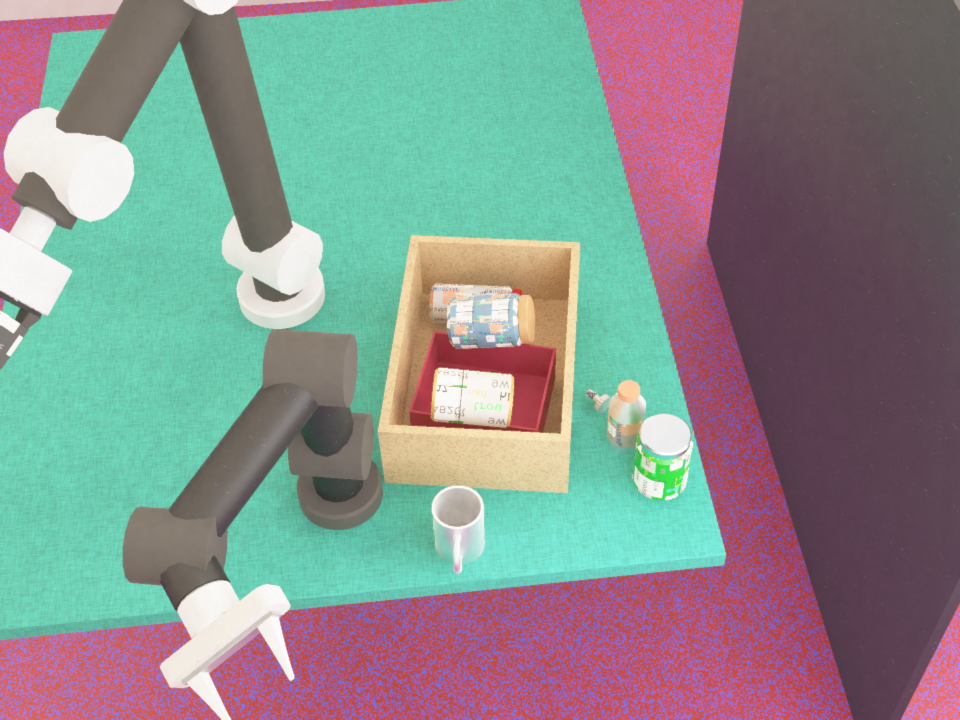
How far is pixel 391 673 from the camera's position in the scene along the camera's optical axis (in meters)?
2.50

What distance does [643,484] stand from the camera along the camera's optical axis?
181.0cm

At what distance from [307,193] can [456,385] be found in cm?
63.2

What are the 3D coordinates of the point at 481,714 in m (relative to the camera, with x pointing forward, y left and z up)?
(2.445, -0.003, -0.664)

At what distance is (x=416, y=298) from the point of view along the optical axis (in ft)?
6.61

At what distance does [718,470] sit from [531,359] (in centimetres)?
98.1

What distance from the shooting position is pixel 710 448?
283.0cm

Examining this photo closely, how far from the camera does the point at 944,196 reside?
1794 millimetres

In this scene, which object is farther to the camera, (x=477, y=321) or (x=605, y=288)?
(x=605, y=288)

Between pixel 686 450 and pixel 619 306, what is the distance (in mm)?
377

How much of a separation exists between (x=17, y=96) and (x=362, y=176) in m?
1.83

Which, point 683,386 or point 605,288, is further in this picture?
point 683,386

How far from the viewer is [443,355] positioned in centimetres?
198.0

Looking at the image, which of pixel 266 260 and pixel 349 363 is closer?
pixel 349 363

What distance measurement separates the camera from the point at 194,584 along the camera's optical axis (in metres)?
1.48

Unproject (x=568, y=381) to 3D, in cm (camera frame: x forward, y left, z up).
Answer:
(181.5, -12.3, -3.0)

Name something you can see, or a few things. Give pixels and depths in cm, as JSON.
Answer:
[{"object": "can", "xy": [472, 397], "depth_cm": 177.8}, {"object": "mug", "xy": [458, 513], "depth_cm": 178.9}]

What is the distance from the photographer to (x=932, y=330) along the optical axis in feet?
6.17
